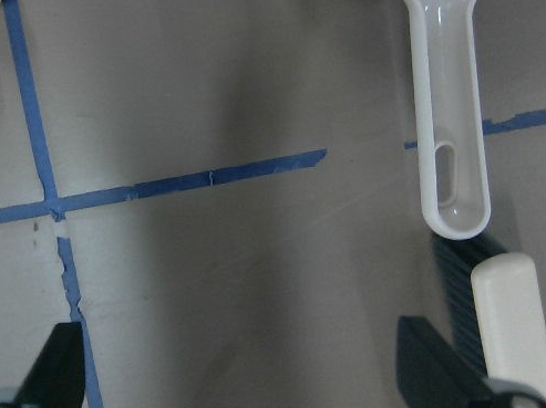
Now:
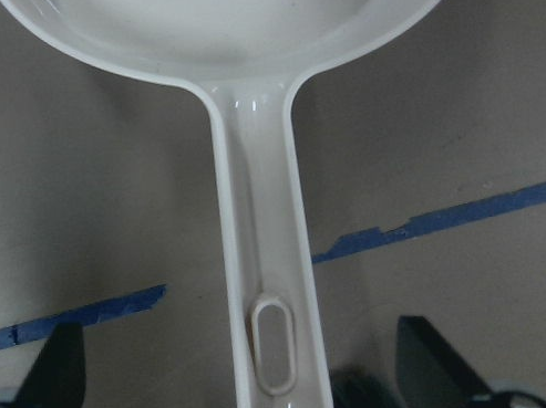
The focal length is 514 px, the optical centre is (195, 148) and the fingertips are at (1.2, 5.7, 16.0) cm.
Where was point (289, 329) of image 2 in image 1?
[455, 163]
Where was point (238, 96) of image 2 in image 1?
[428, 2]
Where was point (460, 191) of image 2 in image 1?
out of view
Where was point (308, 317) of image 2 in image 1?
[475, 153]
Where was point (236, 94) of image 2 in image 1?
[427, 0]
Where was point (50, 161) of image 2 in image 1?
[249, 48]
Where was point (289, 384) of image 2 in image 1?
[451, 199]
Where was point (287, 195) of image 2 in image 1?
[466, 73]
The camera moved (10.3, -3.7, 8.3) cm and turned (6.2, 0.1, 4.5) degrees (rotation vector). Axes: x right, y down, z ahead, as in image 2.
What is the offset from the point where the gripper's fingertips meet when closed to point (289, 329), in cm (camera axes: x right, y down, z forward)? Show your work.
In image 1: (455, 163)
Lens distortion: small
With the camera's turn undone = (455, 163) rotated by (-6.2, -0.1, -4.5) degrees = (458, 198)
Parallax in x = 458 - 289 = 169 px
Pixels from centre = 458 - 195 = 263 px
Depth = (focal length × move right - pixels from centre × move ahead) / parallax = (514 × 10.3 - 263 × 8.3) / 169 = (5294.2 - 2182.9) / 169 = 3111.3 / 169 = 18.4 cm
Right of the camera = (x - centre x) × depth / focal length = (289 - 195) × 18.4 / 514 = 3.4 cm
Down from the camera = (y - centre y) × depth / focal length = (329 - 148) × 18.4 / 514 = 6.5 cm
Offset = (right, down, depth) - fingertips = (3.4, 6.5, 18.4) - (1.2, 5.7, 16.0) = (2.2, 0.8, 2.4) cm
Between the fingers? no
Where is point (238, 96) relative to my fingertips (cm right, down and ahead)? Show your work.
In image 1: (428, 2)
Lens distortion: small
With the camera's turn undone = (428, 2) rotated by (-6.2, -0.1, -4.5) degrees = (411, 43)
Parallax in x = 411 - 238 = 173 px
Pixels from centre = 411 - 195 = 216 px
Depth = (focal length × move right - pixels from centre × move ahead) / parallax = (514 × 10.3 - 216 × 8.3) / 173 = (5294.2 - 1792.8) / 173 = 3501.4 / 173 = 20.2 cm
Right of the camera = (x - centre x) × depth / focal length = (238 - 195) × 20.2 / 514 = 1.7 cm
Down from the camera = (y - centre y) × depth / focal length = (96 - 148) × 20.2 / 514 = -2.0 cm
Offset = (right, down, depth) - fingertips = (1.7, -2.0, 20.2) - (1.2, 5.7, 16.0) = (0.5, -7.7, 4.2) cm
Between the fingers? no
